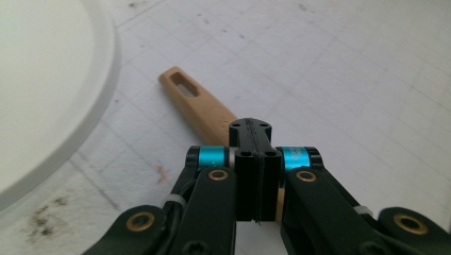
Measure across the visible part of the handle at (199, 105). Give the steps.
Actual size ≈ 2.2 cm
Edge pixels: (185, 119), (211, 94)
Size in pixels = √((211 − 185)² + (119 − 94)²) = 36 px
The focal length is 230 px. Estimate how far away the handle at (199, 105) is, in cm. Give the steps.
Distance = focal length × actual size ÷ size in pixels = 230 × 2.2 ÷ 36 = 14.1 cm
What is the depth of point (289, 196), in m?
0.067
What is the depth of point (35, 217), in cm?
11.0
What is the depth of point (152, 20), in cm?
17.6
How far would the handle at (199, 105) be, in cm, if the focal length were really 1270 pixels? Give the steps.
Distance = focal length × actual size ÷ size in pixels = 1270 × 2.2 ÷ 36 = 77.6 cm
